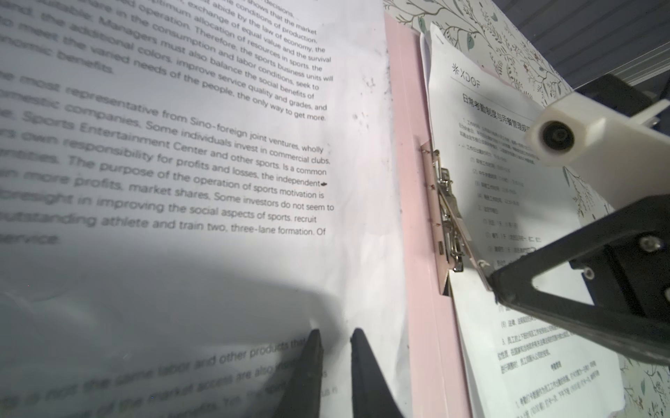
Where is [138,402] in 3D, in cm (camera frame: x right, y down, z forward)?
(-5.7, 5.2, 6.8)

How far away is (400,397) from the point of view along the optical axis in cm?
11.1

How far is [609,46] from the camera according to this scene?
507mm

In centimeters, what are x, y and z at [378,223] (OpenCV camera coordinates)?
(2.3, 0.7, 12.6)

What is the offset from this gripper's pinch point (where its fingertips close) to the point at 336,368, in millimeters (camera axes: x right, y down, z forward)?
(1, 12, 6)

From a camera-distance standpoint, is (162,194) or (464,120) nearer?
(162,194)

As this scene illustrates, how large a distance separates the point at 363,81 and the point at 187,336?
0.146 m

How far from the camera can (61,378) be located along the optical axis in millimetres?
62

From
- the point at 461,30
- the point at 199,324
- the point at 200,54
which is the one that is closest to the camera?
the point at 199,324

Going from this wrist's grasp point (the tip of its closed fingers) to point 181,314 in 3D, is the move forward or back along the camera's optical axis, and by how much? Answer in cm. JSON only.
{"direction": "back", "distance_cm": 1.7}

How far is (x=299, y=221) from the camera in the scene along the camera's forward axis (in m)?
0.105

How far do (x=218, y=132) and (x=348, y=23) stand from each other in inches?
4.43

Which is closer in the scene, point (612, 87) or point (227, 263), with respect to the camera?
point (227, 263)

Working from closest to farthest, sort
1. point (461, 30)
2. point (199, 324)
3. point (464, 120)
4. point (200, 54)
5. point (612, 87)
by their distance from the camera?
point (199, 324)
point (200, 54)
point (612, 87)
point (464, 120)
point (461, 30)

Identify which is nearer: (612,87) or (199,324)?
(199,324)

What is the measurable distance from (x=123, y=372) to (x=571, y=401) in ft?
0.887

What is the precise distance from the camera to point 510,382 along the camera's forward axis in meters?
0.146

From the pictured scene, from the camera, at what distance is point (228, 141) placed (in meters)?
0.098

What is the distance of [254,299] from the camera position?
0.090 meters

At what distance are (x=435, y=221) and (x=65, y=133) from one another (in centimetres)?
16.9

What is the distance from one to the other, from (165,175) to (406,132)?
13.8cm

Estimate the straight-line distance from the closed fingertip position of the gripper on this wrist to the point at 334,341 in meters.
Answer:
0.008

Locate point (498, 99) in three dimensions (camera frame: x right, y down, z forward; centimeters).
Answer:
(17.6, -11.1, 25.3)

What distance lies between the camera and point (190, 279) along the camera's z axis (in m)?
0.081

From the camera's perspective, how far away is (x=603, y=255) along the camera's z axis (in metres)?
0.125

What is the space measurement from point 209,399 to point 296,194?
75 mm

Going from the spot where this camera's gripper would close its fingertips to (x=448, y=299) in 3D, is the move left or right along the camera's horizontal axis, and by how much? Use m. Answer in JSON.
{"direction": "right", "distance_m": 0.069}
